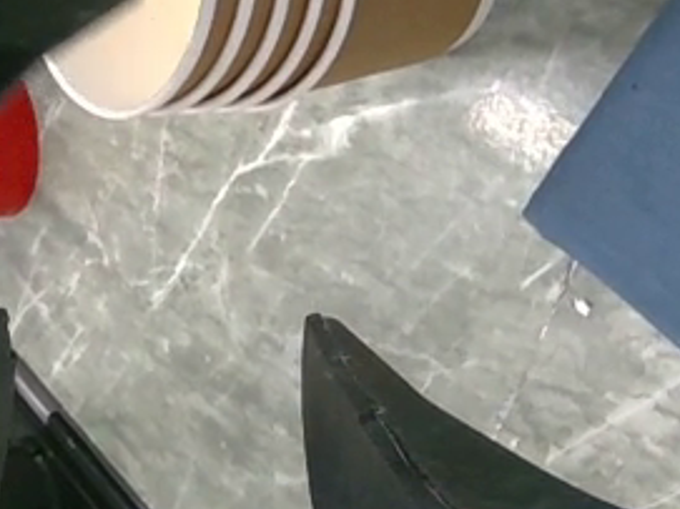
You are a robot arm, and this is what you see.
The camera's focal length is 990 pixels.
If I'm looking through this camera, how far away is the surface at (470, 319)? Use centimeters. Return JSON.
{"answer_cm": 38.1}
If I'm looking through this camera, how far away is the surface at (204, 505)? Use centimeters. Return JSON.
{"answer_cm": 51.9}
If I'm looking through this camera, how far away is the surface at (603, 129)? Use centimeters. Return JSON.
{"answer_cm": 31.8}
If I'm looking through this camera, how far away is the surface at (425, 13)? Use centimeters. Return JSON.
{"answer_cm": 31.3}
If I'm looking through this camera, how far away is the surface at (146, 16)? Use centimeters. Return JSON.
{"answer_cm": 25.0}
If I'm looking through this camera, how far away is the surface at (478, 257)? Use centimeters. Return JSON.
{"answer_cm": 37.4}
